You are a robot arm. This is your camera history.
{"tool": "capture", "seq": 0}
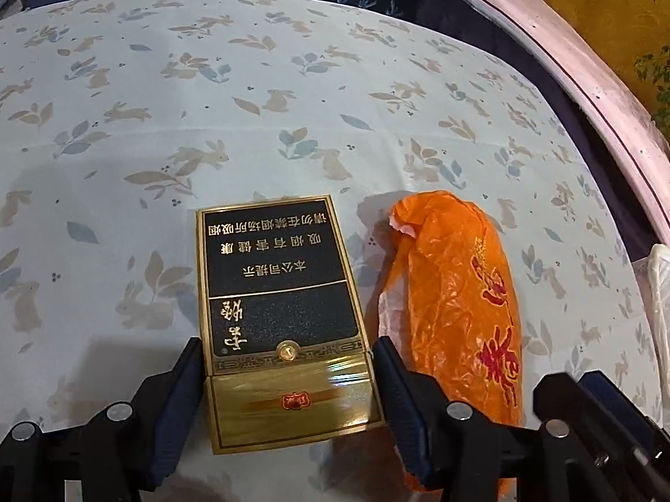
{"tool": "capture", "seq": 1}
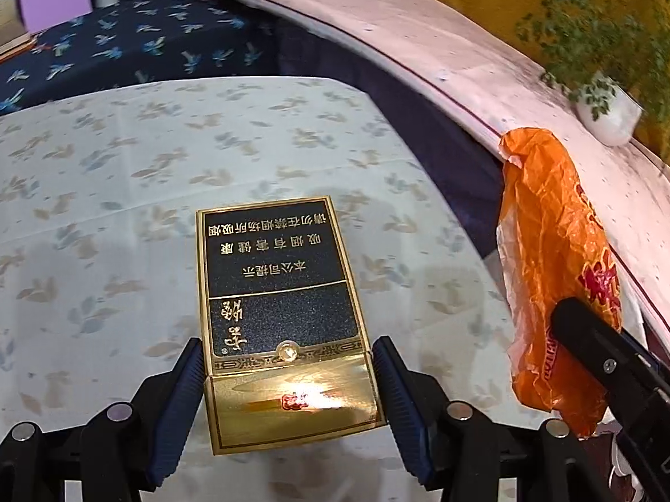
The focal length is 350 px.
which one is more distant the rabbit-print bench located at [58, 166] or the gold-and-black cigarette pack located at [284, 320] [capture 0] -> The rabbit-print bench.
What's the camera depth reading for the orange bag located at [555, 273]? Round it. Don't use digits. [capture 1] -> Eleven centimetres.
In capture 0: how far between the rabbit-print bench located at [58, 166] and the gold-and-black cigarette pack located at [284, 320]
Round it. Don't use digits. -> Fourteen centimetres.
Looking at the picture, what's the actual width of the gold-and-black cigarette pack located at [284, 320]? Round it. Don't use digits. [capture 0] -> Five centimetres.
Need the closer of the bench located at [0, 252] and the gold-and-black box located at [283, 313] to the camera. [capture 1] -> The gold-and-black box.
